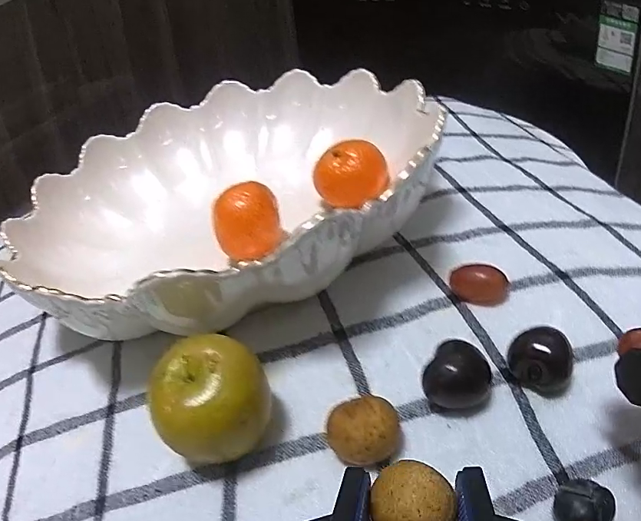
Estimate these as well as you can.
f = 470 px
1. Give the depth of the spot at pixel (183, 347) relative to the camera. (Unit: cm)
16.8 cm
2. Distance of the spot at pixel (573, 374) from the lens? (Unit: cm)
17.3 cm
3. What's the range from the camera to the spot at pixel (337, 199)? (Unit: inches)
11.3 in
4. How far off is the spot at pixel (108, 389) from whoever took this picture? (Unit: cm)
21.9 cm
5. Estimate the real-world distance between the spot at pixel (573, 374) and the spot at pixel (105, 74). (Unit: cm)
74.6 cm
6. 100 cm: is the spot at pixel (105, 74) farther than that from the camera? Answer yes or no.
no
